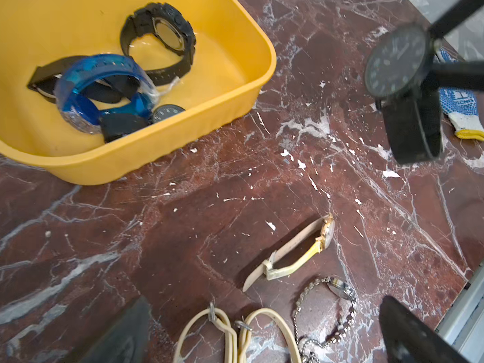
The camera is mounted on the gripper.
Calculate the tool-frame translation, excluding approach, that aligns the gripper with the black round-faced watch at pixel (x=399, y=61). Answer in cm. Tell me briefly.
Go 8 cm right and 9 cm up.
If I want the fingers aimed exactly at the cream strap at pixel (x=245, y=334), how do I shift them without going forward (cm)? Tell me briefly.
Slide 2 cm left and 10 cm down.
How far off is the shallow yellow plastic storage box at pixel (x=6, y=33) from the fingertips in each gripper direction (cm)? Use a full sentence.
22 cm left, 11 cm up and 17 cm forward to get there.
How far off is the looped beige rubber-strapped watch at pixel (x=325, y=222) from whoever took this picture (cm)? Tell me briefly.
Somewhere near 23 cm.
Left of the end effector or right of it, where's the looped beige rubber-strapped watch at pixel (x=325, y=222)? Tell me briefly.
Right, as far as I can tell.
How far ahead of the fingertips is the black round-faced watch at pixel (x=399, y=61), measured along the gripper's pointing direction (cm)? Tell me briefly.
Close to 8 cm.
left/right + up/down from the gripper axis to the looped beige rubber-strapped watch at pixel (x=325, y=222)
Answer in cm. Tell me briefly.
Move 6 cm right and 5 cm down.
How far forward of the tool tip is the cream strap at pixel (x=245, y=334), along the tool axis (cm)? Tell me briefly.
It's 5 cm.
